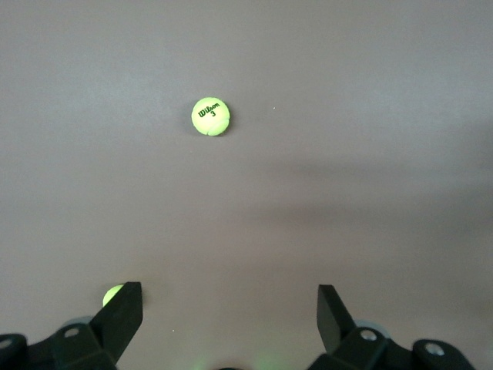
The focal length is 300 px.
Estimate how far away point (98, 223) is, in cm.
60.8
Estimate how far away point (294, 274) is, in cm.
65.3
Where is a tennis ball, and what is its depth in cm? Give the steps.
Location: (211, 112)
Endpoints: (211, 97), (211, 135)
Size in pixels = 135 - 97 = 38 px
True size: about 6.6 cm
Depth = focal length * true size / size in pixels = 300 * 6.6 / 38 = 52.1 cm
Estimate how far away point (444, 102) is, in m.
0.600
